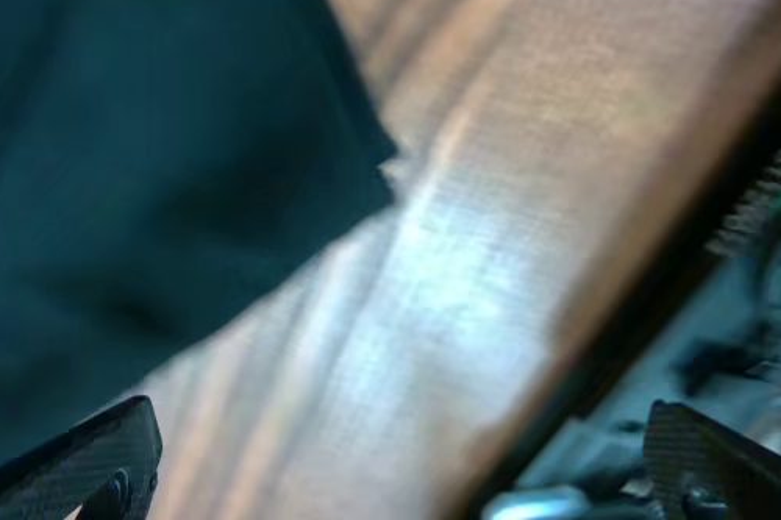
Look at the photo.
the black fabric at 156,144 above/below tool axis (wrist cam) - 4.2 cm up
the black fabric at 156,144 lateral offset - 6.1 cm to the left
